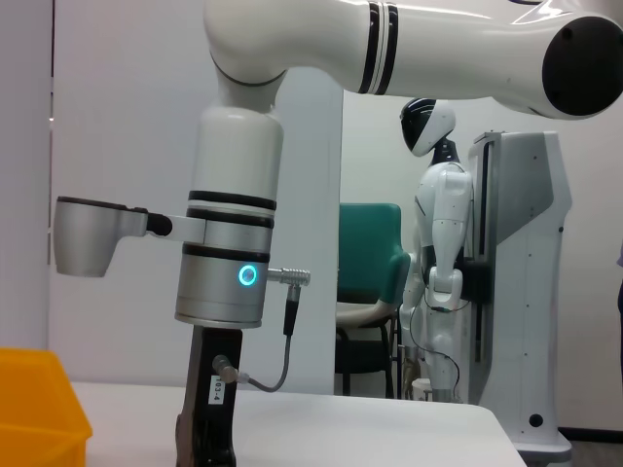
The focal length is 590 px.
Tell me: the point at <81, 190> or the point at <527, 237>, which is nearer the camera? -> The point at <81, 190>.
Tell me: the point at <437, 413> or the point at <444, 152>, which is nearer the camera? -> The point at <437, 413>.
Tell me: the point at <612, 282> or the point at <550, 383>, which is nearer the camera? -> The point at <550, 383>.
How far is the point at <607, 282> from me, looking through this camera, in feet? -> 8.5 ft.
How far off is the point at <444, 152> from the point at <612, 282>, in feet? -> 3.8 ft.
